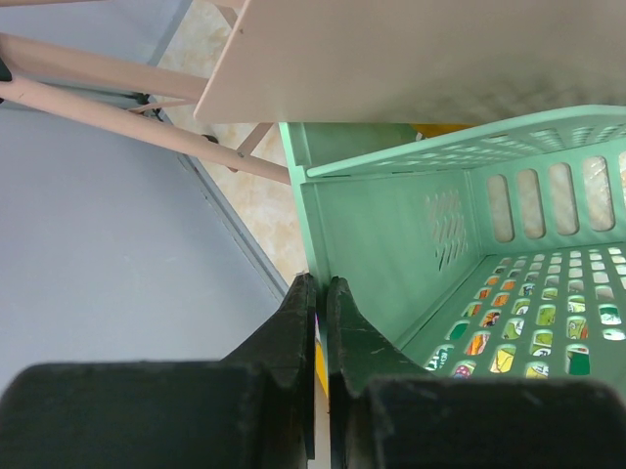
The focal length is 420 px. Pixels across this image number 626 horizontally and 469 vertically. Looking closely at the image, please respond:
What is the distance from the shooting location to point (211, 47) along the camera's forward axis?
1.654 feet

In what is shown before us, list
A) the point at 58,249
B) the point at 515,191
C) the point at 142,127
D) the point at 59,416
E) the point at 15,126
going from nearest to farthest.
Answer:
the point at 59,416 < the point at 142,127 < the point at 515,191 < the point at 58,249 < the point at 15,126

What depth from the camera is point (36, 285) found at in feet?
1.216

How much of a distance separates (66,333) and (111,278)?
0.245 ft

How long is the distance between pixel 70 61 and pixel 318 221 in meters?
0.198

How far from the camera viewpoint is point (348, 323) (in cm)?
9.9

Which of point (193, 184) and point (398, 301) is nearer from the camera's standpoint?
point (398, 301)

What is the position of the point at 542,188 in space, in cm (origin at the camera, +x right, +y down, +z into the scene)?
(18.2, -3.7, 33.0)

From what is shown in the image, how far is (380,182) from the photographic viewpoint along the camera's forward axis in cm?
19.7

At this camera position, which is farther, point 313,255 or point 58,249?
point 58,249

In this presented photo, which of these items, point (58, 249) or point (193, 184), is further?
point (193, 184)

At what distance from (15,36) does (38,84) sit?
3.0cm

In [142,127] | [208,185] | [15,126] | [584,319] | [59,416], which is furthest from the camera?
[208,185]

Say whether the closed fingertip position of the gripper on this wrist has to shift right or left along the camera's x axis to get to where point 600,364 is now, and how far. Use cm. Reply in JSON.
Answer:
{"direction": "right", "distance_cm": 9.1}

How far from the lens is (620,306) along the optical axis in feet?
0.589

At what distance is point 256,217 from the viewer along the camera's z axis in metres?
0.504

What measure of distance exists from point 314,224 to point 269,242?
356 millimetres

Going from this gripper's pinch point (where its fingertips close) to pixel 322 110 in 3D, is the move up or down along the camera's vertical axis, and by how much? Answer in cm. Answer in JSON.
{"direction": "up", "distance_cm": 6.2}

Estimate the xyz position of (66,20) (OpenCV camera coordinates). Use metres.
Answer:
(-0.277, -0.241, 0.474)

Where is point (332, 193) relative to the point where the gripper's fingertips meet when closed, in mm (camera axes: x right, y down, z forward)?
(4, -35, 10)

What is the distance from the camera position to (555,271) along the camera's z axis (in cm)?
26.3

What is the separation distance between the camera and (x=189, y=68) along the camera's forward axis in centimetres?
52.8

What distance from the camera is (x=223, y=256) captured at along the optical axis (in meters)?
0.556

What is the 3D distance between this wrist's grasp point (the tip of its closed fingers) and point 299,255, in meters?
0.331

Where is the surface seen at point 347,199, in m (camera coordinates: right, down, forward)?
(0.014, -0.014, 0.168)

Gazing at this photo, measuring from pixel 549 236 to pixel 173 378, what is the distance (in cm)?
35.9

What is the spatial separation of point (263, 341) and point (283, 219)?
0.398 m
